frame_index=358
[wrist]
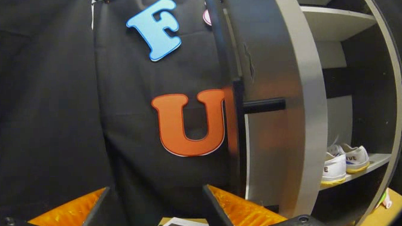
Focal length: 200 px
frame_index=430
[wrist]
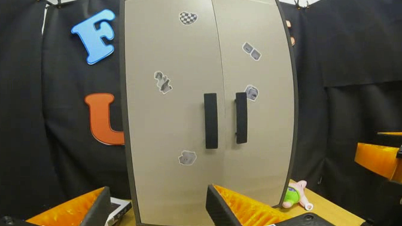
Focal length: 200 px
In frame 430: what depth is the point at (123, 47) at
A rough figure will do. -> Approx. 461 millimeters
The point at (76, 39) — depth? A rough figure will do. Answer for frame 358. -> Approx. 701 millimeters
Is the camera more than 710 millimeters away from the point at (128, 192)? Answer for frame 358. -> Yep
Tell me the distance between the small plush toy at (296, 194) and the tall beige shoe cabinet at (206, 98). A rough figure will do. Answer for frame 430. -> Approx. 692 millimeters
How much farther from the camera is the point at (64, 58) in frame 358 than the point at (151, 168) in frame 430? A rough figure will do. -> 140 millimeters
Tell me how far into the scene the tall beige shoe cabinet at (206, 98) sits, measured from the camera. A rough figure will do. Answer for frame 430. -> Approx. 463 millimeters
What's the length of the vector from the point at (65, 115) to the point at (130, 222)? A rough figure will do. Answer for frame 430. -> Approx. 743 millimeters
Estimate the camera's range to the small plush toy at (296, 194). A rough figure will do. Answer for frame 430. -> Approx. 730 millimeters
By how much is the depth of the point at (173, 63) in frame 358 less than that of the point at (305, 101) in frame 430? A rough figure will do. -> 262 millimeters
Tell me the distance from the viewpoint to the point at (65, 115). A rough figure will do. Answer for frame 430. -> Approx. 872 millimeters
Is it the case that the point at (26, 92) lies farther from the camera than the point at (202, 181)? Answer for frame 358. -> Nope
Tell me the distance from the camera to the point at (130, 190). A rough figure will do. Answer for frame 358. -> Approx. 886 millimeters
